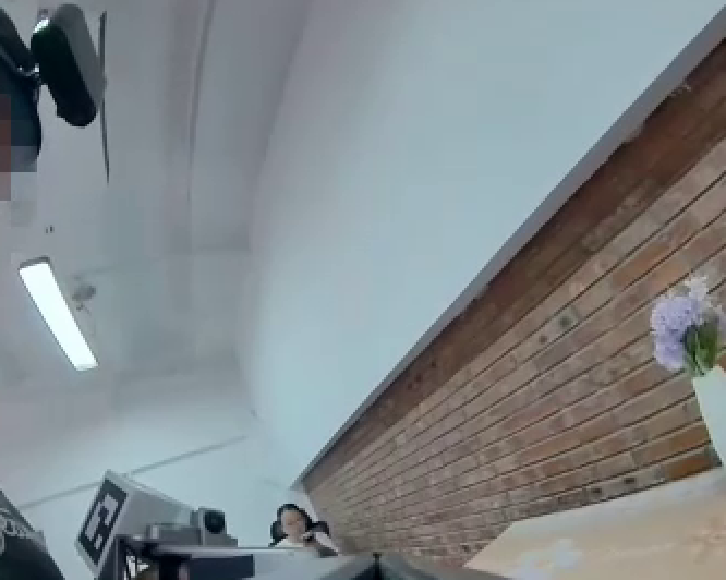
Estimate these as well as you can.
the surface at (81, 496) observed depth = 2.20 m
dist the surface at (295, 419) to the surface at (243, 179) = 1.76 m
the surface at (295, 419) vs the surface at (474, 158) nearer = the surface at (474, 158)
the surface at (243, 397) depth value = 3.46 m
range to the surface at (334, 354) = 1.66 m
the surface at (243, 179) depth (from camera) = 2.27 m
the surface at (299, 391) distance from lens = 2.16 m
